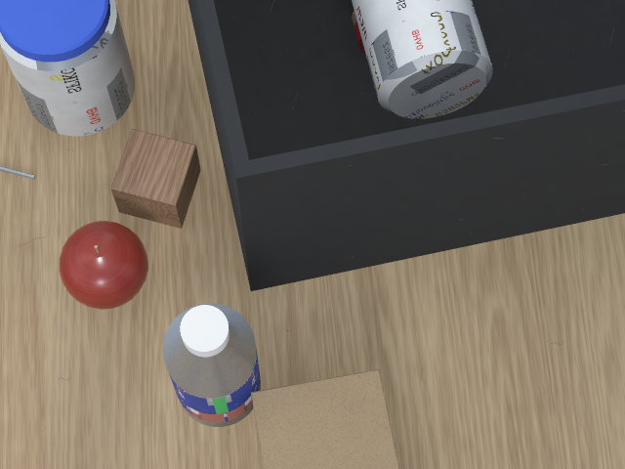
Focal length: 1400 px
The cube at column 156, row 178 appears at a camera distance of 1.005 m.
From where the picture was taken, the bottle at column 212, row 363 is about 0.880 m away.
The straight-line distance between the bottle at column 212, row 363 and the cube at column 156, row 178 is 0.182 m.
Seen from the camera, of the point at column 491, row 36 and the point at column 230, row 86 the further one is the point at column 491, row 36.
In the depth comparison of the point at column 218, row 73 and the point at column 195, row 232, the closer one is the point at column 218, row 73.
